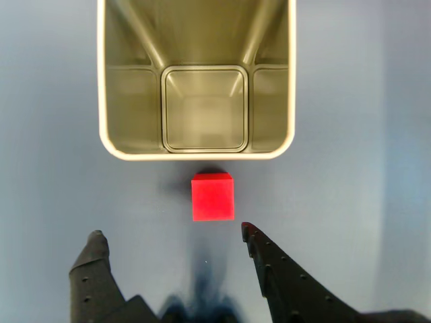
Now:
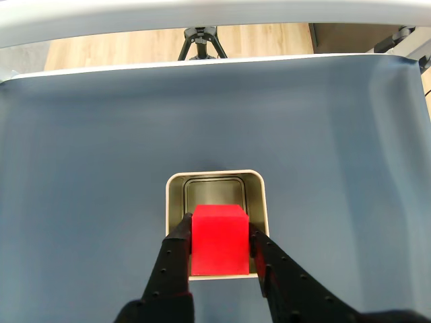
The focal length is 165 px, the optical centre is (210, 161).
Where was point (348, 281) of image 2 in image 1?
[357, 215]
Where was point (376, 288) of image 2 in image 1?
[387, 223]
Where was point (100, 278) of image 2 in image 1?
[46, 206]
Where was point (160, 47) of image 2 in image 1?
out of view
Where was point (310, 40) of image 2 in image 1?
out of view
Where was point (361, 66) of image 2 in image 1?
out of view
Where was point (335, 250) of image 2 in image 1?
[348, 179]
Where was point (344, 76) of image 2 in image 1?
out of view
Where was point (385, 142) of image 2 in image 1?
out of view
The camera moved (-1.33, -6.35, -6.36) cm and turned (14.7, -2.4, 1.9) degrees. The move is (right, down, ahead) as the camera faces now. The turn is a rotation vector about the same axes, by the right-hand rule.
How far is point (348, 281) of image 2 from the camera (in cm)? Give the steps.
Same point in image 1: (357, 215)
Lens distortion: small
With the camera's turn undone = (357, 215) rotated by (-14.7, 2.4, -1.9) degrees = (393, 265)
Parallax in x = 393 − 348 = 45 px
Pixels from centre = 393 − 210 = 183 px
Depth = (focal length × move right − pixels from centre × move ahead) / parallax = (165 × (-1.33) − 183 × (-6.36)) / 45 = (-219.45 − (-1163.88)) / 45 = 944.43 / 45 = 21.0 cm
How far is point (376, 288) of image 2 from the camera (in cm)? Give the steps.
Same point in image 1: (387, 223)
Lens distortion: small
With the camera's turn undone = (387, 223) rotated by (-14.7, 2.4, -1.9) degrees = (434, 275)
Parallax in x = 434 − 376 = 58 px
Pixels from centre = 434 − 210 = 224 px
Depth = (focal length × move right − pixels from centre × move ahead) / parallax = (165 × (-1.33) − 224 × (-6.36)) / 58 = (-219.45 − (-1424.64)) / 58 = 1205.19 / 58 = 20.8 cm
